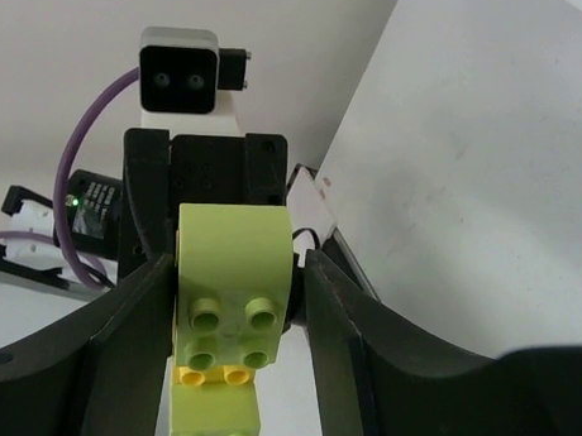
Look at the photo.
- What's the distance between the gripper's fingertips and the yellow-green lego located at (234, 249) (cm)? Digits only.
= 1.3
